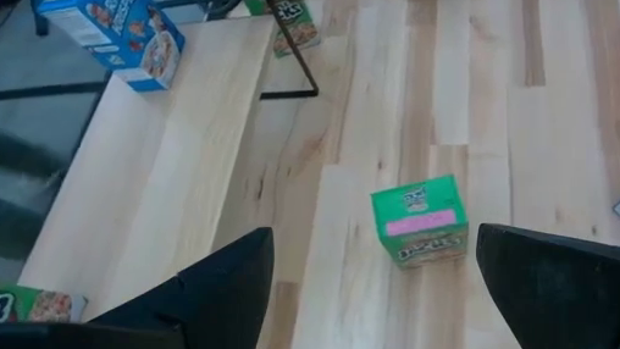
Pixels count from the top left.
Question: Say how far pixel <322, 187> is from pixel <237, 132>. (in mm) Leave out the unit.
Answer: 154

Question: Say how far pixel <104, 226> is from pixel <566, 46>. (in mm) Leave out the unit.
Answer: 557

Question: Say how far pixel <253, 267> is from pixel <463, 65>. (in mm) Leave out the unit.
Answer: 493

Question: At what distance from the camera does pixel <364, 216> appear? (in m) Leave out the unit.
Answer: 0.459

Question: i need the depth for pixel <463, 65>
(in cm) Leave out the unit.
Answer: 50.3

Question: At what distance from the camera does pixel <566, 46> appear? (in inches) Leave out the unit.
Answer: 18.3

